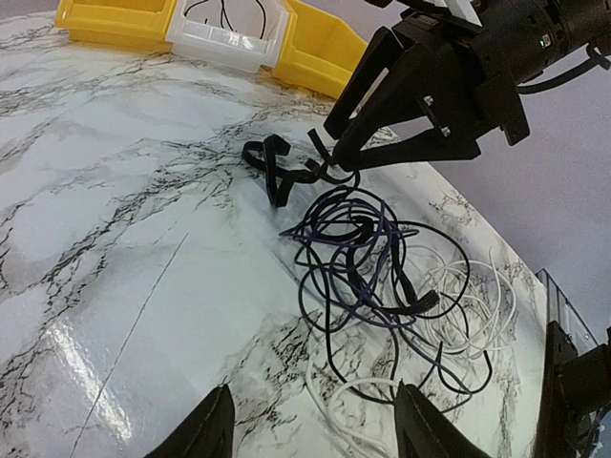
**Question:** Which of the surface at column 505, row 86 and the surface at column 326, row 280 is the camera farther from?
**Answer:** The surface at column 326, row 280

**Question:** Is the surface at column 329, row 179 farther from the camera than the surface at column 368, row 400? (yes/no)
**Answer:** Yes

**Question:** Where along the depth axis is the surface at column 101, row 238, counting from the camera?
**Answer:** Roughly 143 millimetres

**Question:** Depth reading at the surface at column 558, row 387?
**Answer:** Roughly 225 millimetres

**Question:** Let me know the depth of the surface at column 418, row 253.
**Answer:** Roughly 260 millimetres

